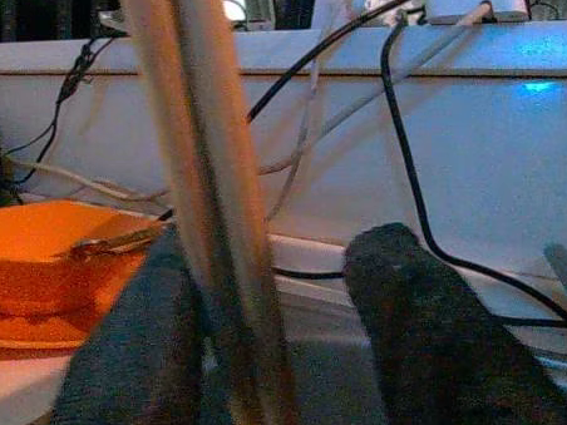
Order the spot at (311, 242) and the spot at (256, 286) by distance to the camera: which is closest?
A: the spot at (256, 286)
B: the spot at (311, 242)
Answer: A
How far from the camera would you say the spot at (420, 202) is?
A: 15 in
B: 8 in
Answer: A
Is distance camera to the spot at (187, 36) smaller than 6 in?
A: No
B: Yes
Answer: B
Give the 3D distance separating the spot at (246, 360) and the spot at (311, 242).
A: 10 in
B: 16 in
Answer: B
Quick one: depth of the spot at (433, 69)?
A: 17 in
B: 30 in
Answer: A
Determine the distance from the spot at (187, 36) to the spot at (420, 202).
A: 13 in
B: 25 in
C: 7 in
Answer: A
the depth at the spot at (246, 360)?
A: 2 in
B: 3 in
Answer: B
